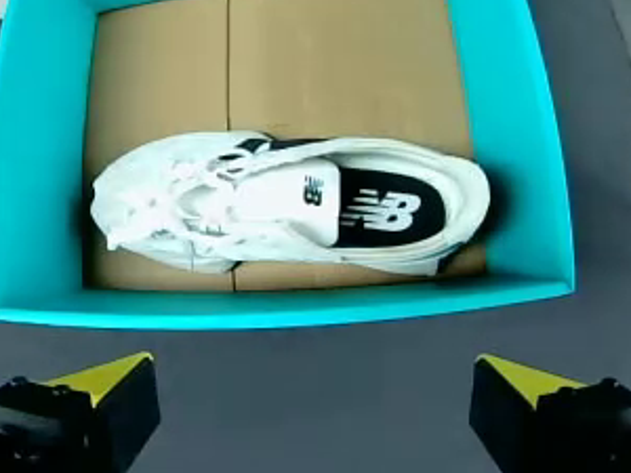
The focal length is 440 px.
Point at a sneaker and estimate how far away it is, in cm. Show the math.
Pixel: (192, 200)
Opposite edges: (289, 260), (290, 142)
Apparent size = √((290 - 289)² + (260 - 142)²) = 118 px
Physical size ≈ 7.3 cm
Distance = focal length · physical size / apparent size = 440 · 7.3 / 118 = 27.2 cm
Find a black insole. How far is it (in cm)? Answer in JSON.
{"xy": [390, 209], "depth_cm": 31.3}
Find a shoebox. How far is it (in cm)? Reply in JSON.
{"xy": [287, 9], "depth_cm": 38.5}
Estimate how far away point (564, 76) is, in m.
0.378
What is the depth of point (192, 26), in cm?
38.5
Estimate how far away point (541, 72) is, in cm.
23.6
